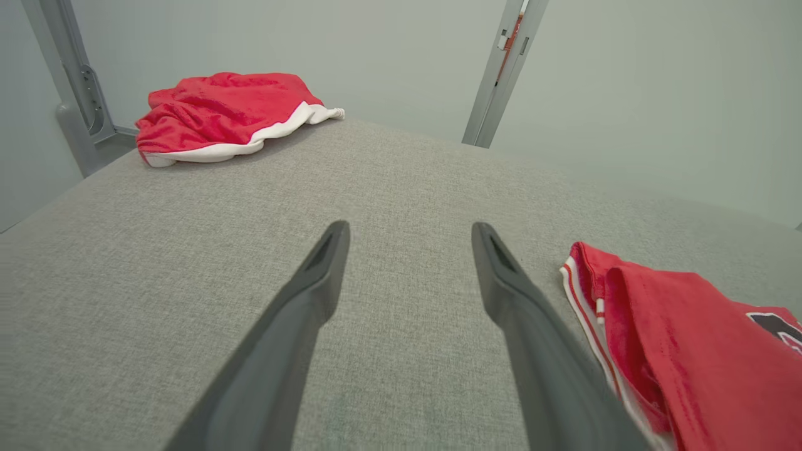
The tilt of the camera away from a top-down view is 47°.
